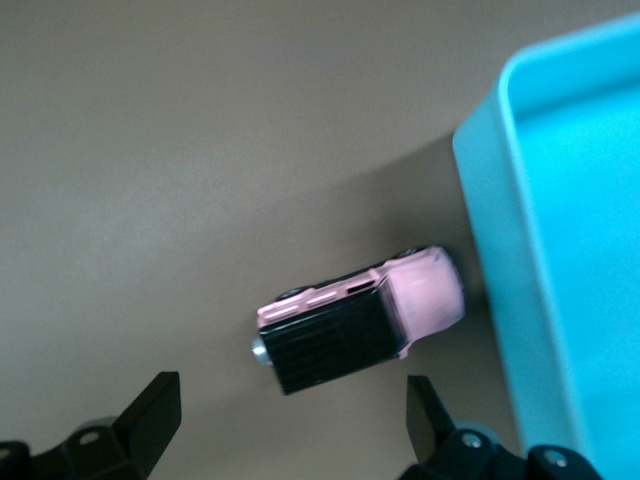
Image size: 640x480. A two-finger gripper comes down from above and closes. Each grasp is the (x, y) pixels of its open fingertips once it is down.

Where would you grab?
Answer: [[318, 267], [389, 366]]

